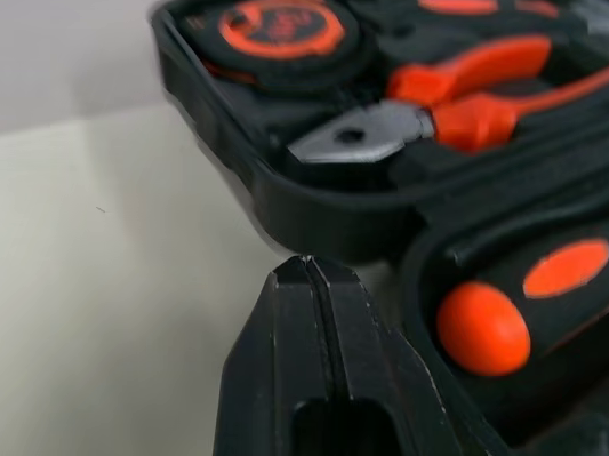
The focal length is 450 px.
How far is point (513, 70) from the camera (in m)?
0.179
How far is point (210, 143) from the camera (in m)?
0.149
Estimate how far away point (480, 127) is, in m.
0.138
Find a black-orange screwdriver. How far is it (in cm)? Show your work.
Location: (550, 288)
Opposite edges: (521, 248), (572, 336)
Span in pixels = √((572 - 521)² + (336 - 248)²) = 102 px
Physical span ≈ 2.3 cm
Distance = focal length · physical span / span in pixels = 450 · 2.3 / 102 = 10.1 cm
